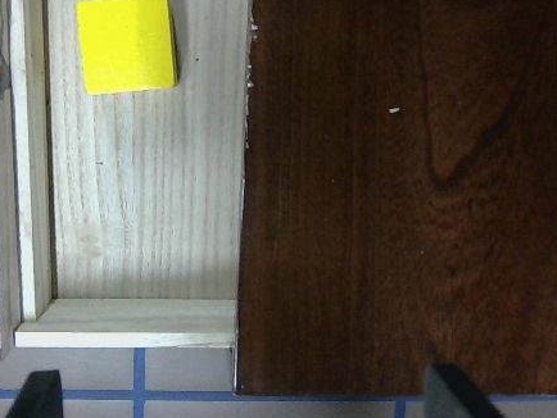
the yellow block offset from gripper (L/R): 5.0 cm to the left.
